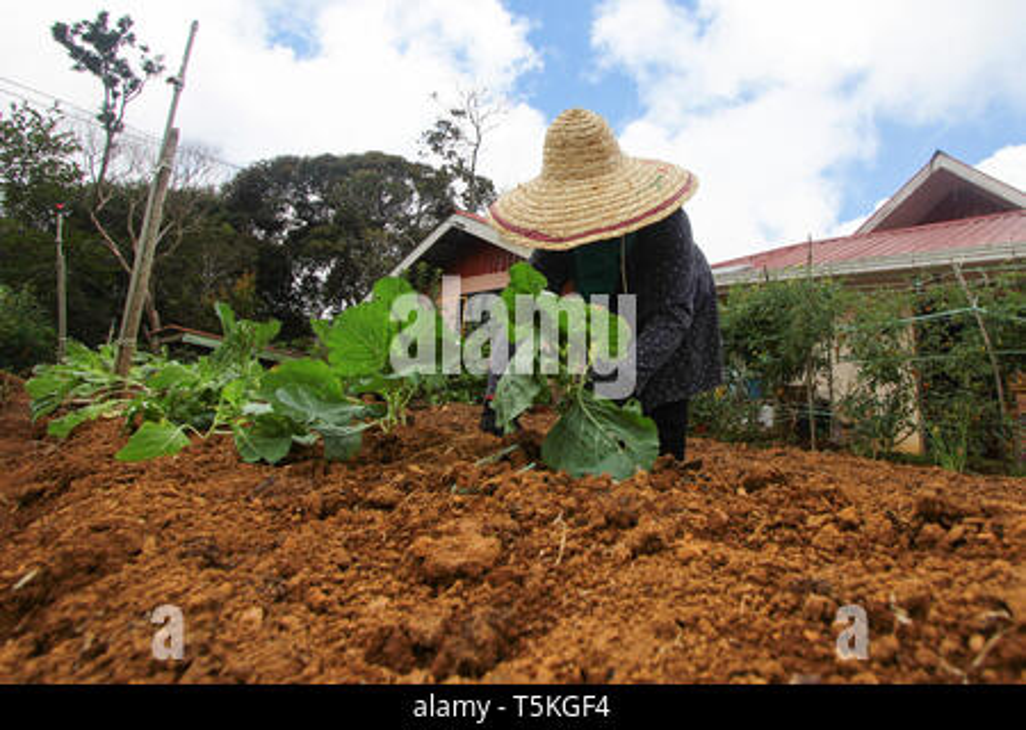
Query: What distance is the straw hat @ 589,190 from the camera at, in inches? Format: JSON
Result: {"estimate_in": 60.5}
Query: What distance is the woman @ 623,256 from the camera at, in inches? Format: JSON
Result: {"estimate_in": 66.2}
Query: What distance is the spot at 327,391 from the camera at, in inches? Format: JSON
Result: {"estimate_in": 51.5}
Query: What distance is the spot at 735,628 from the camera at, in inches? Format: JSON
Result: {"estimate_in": 28.6}
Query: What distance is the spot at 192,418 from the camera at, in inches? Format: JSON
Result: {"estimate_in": 65.1}
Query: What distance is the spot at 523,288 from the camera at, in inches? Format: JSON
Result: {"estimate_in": 45.0}
